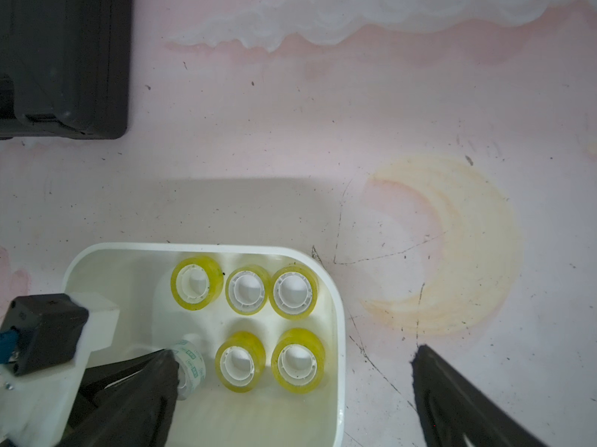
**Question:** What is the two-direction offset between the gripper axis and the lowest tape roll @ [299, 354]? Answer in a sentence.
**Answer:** It's 0.6 cm right and 13.3 cm down.

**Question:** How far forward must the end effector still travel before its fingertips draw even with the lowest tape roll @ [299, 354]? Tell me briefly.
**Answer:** Looks like 10.3 cm.

